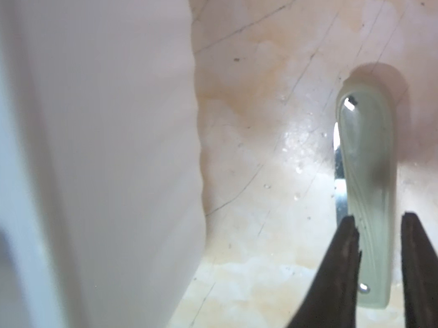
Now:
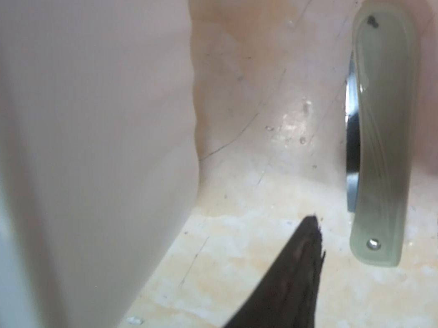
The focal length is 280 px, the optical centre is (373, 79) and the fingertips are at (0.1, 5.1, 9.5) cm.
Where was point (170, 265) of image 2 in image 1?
[181, 309]
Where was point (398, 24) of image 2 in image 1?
[374, 102]
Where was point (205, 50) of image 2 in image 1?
[210, 122]
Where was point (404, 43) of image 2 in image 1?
[381, 116]
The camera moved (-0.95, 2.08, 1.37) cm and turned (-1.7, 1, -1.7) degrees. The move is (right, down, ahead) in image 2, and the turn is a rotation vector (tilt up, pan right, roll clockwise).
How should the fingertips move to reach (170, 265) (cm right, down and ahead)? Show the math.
In image 1: (181, 309)
Lens distortion: small, but non-square pixels can throw off triangulation
Depth ≈ 12.7 cm
Right of the camera ≈ -9.3 cm
Down from the camera ≈ 7.9 cm
From the fingertips = (right, down, depth) − fingertips = (-9.3, 7.9, 12.7) − (0.1, 5.1, 9.5) = (-9.4, 2.8, 3.2) cm
Between the fingers? no
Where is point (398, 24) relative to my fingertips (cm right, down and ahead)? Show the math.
In image 1: (374, 102)
Lens distortion: small, but non-square pixels can throw off triangulation
Depth ≈ 8.8 cm
Right of the camera = (x − centre x) × depth ÷ focal length = (398 − 373) × 8.8 ÷ 280 = 0.8 cm
Down from the camera = (y − centre y) × depth ÷ focal length = (24 − 79) × 8.8 ÷ 280 = -1.7 cm
From the fingertips = (right, down, depth) − fingertips = (0.8, -1.7, 8.8) − (0.1, 5.1, 9.5) = (0.7, -6.8, -0.7) cm
Between the fingers? no
